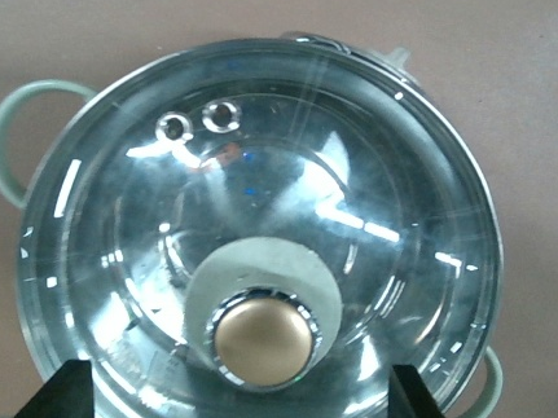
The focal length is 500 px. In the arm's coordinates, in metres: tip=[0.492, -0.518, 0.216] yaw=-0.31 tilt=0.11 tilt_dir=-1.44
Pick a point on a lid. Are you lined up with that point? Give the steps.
Lid: pixel (288, 286)
Going straight down, the gripper lands at: (242, 350)
Offset right in the image ~ 0.019 m
Offset up in the image ~ 0.020 m
Image right, in the arm's axes = (cos(yaw), sin(yaw)) = (cos(-0.31), sin(-0.31)) = (0.952, -0.305)
Image up, in the arm's axes = (-sin(yaw), cos(yaw)) = (0.305, 0.952)
Move = offset right * image right + offset up * image up = 0.019 * (0.952, -0.305) + 0.020 * (0.305, 0.952) = (0.024, 0.013) m
Goal = tip + move = (0.492, -0.518) + (0.024, 0.013) = (0.516, -0.505) m
Length of the move = sqrt(0.024**2 + 0.013**2) = 0.027 m
Lined up (within 0.02 m)? 0.027 >= 0.02, so no
